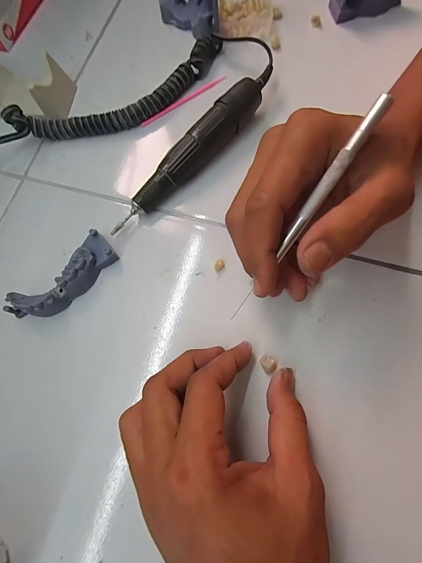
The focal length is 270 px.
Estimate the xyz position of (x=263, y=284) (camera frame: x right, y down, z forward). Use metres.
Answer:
(0.030, 0.002, 0.153)

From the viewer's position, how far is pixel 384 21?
28.8 cm

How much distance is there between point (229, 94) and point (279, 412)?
0.799 ft

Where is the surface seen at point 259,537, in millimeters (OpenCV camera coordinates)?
(21, 112, 113)

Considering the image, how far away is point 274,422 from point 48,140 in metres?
0.302

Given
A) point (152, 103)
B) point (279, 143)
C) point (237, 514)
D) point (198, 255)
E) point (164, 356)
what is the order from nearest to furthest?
point (237, 514) < point (279, 143) < point (164, 356) < point (198, 255) < point (152, 103)

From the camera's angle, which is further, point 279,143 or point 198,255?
point 198,255

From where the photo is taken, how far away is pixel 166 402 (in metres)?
0.157

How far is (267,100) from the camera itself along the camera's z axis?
10.25 inches

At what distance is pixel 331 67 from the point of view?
1.096 ft

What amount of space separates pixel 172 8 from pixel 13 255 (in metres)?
0.286

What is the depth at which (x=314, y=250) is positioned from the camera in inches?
5.35

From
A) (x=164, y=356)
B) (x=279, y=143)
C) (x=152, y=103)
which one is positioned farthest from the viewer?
(x=152, y=103)

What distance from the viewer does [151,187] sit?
0.224 meters

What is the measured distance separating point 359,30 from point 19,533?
1.733 ft

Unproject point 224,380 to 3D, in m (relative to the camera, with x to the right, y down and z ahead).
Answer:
(0.008, 0.058, 0.158)

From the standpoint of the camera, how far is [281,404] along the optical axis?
162 mm

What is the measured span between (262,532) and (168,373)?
0.299 feet

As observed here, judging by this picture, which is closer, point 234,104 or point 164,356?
point 164,356

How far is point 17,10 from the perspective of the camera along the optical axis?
0.300 meters

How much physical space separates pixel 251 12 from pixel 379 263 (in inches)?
11.16

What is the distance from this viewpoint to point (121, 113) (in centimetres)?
25.2

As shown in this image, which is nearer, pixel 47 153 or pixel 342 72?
pixel 47 153
